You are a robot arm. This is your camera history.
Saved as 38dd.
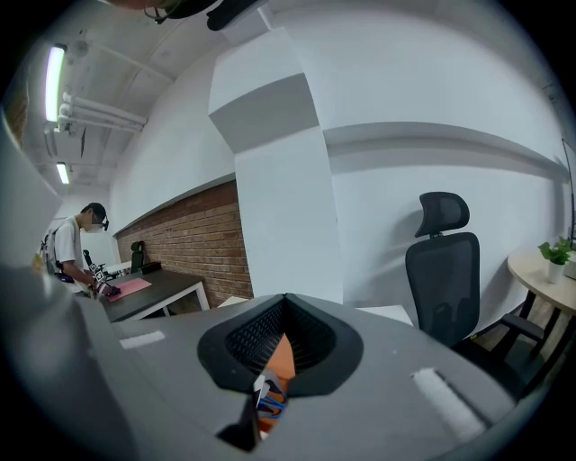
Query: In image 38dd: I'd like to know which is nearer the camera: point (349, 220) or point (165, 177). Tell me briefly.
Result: Should be point (349, 220).
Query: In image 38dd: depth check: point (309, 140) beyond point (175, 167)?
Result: No.
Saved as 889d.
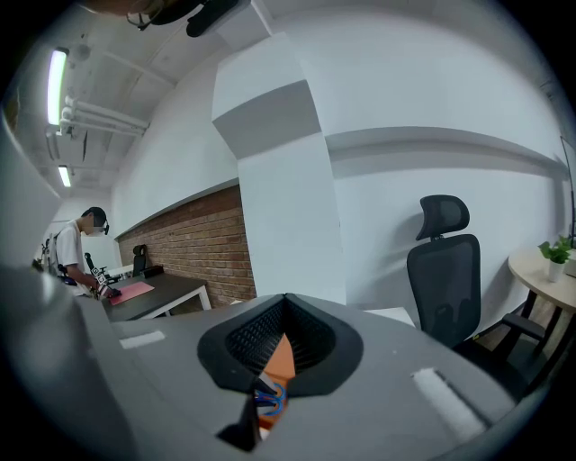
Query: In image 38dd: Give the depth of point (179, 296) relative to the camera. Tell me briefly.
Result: Estimated at 801 millimetres.
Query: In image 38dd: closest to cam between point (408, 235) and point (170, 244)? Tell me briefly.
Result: Closer: point (408, 235)
